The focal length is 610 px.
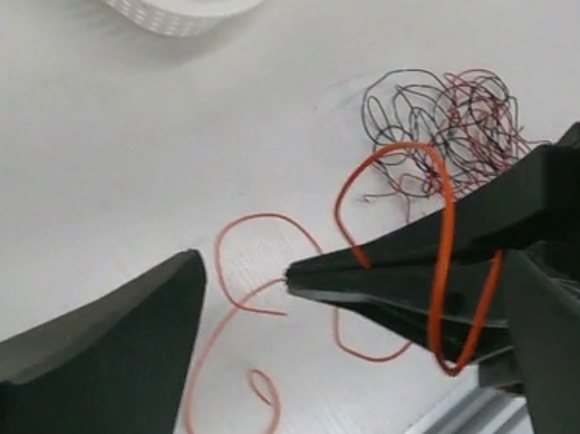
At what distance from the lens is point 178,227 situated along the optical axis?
1.483 feet

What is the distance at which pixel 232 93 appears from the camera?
0.49 metres

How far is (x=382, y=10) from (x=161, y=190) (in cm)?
26.9

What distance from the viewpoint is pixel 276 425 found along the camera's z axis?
444 mm

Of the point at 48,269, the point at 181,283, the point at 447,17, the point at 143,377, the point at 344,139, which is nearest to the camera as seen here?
the point at 143,377

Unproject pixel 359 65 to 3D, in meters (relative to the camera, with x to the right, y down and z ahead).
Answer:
(0.059, -0.134, 0.531)

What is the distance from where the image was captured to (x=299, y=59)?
1.684 feet

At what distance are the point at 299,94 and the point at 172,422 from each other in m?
0.41

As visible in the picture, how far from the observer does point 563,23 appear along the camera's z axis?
628 mm

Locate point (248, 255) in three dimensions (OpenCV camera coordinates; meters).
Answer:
(-0.033, 0.030, 0.463)

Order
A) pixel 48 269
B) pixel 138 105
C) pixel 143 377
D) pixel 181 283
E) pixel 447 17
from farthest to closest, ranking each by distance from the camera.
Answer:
pixel 447 17, pixel 138 105, pixel 48 269, pixel 181 283, pixel 143 377

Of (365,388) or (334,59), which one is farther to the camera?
(334,59)

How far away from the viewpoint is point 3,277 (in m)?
0.41

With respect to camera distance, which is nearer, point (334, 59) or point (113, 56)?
point (113, 56)

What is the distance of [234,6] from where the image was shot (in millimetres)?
407

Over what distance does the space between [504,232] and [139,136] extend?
334mm

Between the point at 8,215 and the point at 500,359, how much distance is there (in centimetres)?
34.5

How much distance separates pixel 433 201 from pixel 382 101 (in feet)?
0.33

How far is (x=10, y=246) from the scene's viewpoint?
417mm

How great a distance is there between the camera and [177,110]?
47.1 cm

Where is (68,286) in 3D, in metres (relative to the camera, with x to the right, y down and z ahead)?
(-0.150, 0.047, 0.422)

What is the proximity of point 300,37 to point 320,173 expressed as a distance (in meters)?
0.12

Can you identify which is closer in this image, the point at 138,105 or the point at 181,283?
the point at 181,283
